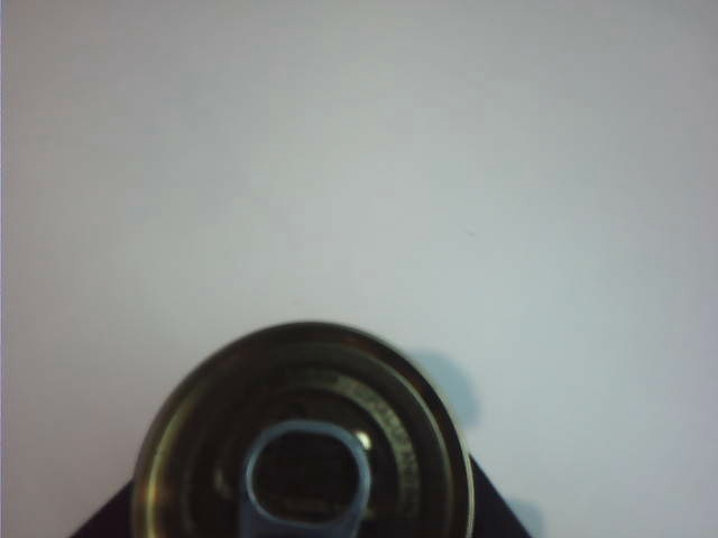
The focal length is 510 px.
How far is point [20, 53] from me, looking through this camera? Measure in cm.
31.7 cm
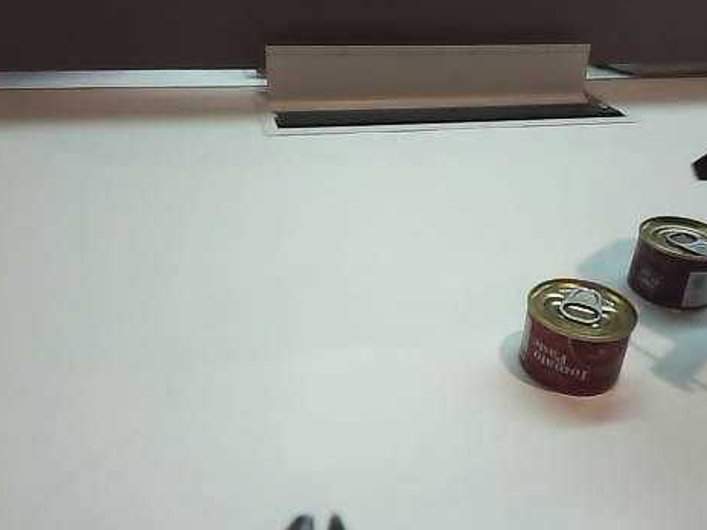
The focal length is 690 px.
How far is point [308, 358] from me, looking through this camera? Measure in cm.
37.4 cm
